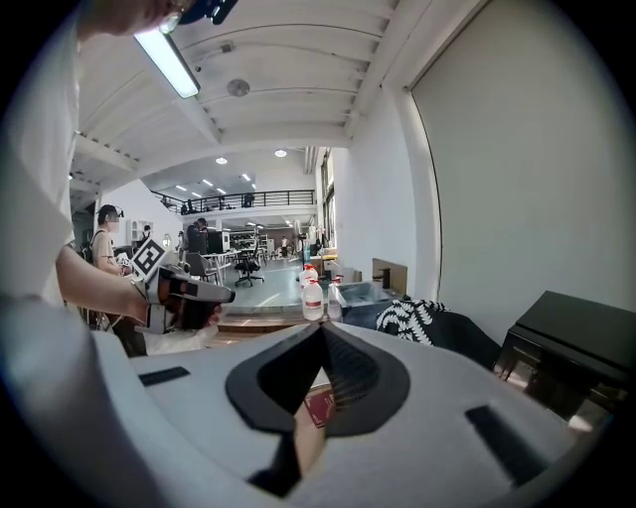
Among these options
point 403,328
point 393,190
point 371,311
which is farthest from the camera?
point 393,190

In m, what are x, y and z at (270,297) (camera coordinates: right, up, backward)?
(-0.885, -0.842, -2.525)

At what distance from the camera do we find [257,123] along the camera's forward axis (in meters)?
1.670

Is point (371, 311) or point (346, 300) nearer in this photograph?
point (371, 311)

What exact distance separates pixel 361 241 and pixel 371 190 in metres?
0.677

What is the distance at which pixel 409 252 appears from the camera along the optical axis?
1.022m

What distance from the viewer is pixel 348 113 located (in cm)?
159.1

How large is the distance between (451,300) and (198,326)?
1324 mm

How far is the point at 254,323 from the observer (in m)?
1.774

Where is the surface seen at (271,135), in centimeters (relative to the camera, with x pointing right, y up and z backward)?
(-69.5, 163.5, -177.4)

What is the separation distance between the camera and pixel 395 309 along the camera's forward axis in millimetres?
706

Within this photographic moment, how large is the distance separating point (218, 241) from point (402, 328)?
3.458m

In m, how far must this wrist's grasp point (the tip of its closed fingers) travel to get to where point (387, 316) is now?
0.769

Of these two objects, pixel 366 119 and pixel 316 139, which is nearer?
pixel 366 119

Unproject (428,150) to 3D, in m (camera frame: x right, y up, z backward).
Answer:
(0.863, 0.797, -0.909)

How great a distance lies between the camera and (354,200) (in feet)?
7.014

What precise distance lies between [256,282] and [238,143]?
9.591ft

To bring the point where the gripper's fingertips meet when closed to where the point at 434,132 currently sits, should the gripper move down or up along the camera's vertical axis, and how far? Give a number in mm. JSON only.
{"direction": "up", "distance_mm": 942}

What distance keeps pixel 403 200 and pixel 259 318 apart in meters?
2.186

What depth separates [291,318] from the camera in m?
1.921

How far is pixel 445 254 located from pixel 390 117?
4.107 ft

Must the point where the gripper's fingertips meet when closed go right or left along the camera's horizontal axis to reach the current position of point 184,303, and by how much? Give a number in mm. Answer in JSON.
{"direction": "left", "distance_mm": 229}

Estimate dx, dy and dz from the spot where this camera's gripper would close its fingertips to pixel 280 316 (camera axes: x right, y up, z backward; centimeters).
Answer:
(-55.8, -88.6, -187.9)

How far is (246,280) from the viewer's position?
3.535 metres

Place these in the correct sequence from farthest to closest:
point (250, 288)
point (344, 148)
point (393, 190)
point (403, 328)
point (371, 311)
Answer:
point (250, 288)
point (344, 148)
point (393, 190)
point (371, 311)
point (403, 328)

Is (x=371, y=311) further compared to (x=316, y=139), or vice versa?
(x=316, y=139)

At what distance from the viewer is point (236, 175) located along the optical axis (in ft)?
16.688
